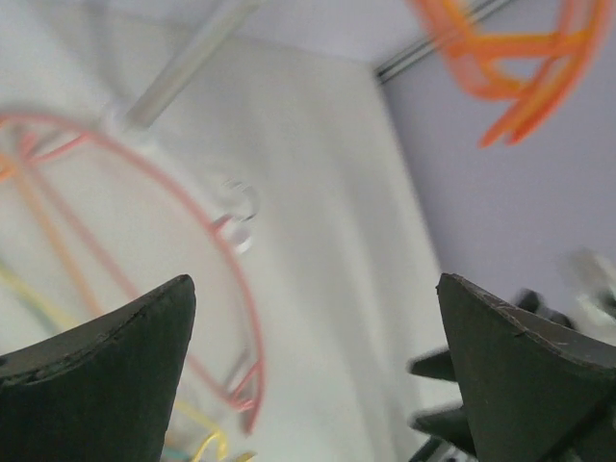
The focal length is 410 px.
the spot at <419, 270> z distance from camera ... 31 inches
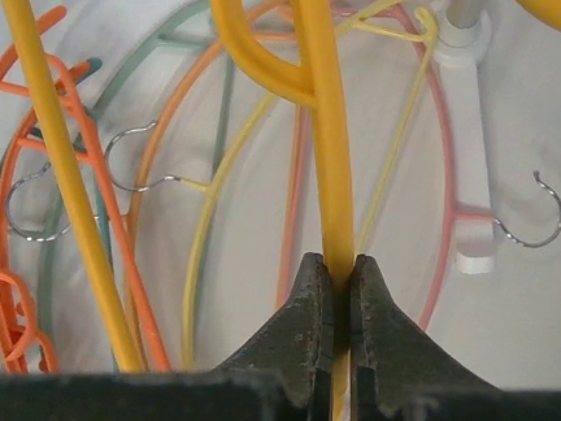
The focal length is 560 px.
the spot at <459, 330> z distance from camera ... 16 inches
